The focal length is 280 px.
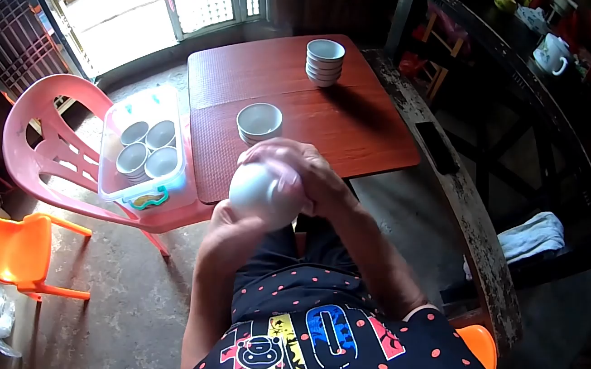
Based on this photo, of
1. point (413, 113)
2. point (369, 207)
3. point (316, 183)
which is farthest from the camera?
point (369, 207)

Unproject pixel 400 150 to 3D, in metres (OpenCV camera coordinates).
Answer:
(0.280, -0.095, 0.707)

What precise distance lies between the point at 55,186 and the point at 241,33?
1.472m

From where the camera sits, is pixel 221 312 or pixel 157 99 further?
pixel 157 99

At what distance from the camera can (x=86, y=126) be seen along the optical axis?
1.367 meters

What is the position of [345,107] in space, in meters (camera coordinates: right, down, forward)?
(0.142, -0.213, 0.743)

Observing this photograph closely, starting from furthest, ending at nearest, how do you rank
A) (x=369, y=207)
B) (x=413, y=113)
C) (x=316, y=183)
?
1. (x=369, y=207)
2. (x=413, y=113)
3. (x=316, y=183)

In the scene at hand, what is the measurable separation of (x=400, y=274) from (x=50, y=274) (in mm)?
1541

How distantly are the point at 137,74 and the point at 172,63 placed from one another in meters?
0.238

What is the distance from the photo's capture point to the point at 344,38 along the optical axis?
0.912 metres

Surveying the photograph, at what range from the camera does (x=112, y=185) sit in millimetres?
708

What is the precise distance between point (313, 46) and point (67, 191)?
1.450 metres

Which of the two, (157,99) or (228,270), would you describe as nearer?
(228,270)

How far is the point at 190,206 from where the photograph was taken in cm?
73.0

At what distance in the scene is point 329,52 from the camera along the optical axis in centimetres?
69.2

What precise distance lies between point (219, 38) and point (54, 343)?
77.73 inches

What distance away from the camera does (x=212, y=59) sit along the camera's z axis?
2.750 feet

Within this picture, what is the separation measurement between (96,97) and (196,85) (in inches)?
12.32

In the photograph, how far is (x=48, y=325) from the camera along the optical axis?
81.3 cm

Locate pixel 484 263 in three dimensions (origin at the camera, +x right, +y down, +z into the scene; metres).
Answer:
(0.532, 0.197, 0.618)

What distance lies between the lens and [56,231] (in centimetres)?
105.3

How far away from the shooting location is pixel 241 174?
1.107ft

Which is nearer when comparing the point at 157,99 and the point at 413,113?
the point at 157,99
